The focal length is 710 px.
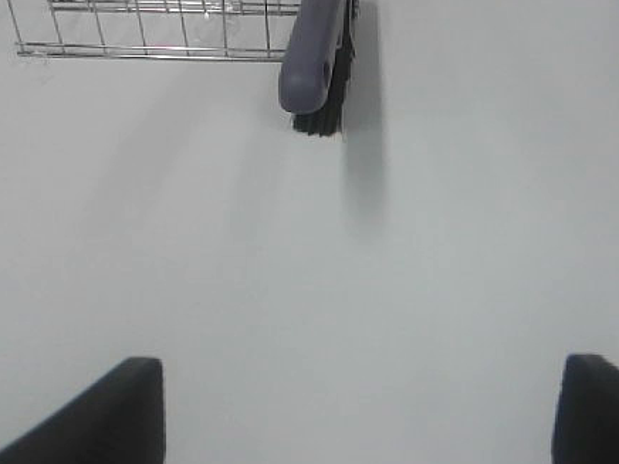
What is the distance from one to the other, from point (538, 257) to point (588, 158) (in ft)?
0.39

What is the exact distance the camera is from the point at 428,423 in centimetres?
38.2

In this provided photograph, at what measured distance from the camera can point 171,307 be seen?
447mm

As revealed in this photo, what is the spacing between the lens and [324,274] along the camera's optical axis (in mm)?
460

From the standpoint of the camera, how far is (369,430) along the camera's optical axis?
381mm

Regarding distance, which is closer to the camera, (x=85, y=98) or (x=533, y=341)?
(x=533, y=341)

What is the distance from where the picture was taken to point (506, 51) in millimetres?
643

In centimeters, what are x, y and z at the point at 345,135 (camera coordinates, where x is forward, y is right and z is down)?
(56.2, 2.9, -7.7)

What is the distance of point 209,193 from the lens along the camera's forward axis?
520 mm

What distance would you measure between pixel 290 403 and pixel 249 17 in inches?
16.95

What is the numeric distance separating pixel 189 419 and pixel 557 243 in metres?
0.26

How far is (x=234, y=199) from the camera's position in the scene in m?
0.51

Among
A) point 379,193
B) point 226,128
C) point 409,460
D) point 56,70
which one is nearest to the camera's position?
point 409,460

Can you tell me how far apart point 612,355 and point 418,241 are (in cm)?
14.1

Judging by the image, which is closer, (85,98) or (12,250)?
(12,250)

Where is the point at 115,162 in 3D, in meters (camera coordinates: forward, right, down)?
(0.548, -0.145, -0.053)

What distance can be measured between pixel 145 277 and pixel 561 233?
27.9 centimetres

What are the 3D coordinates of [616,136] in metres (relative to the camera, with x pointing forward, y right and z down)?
(0.549, 0.244, -0.075)

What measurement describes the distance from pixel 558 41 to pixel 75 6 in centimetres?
46.6

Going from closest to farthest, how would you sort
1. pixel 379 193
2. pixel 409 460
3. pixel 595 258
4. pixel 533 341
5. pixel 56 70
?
pixel 409 460, pixel 533 341, pixel 595 258, pixel 379 193, pixel 56 70

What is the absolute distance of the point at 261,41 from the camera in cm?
66.7

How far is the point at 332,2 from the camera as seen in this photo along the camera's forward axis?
0.52m
